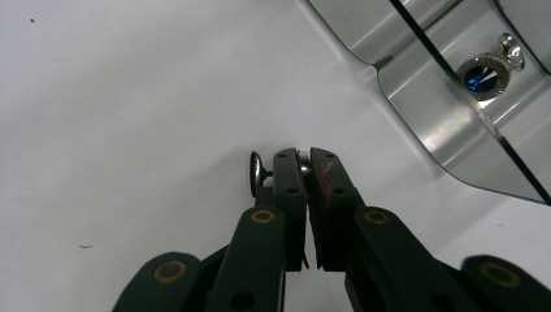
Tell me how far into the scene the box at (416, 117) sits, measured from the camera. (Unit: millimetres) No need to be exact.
120 mm
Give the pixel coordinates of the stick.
Not in frame
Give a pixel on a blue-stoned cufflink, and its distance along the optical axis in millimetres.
(485, 73), 108 mm
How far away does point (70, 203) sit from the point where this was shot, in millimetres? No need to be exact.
119 mm
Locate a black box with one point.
No black box in view
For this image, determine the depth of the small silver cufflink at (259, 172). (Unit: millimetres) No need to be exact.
117 mm
